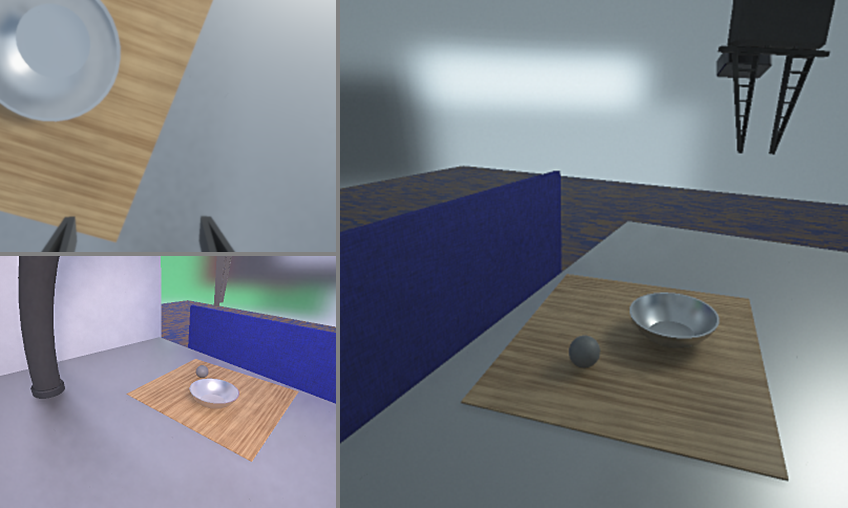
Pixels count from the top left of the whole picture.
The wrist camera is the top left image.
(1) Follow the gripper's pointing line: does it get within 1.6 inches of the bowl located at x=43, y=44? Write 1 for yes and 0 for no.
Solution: 0
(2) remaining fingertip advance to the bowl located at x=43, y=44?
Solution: Around 10.8 inches to go.
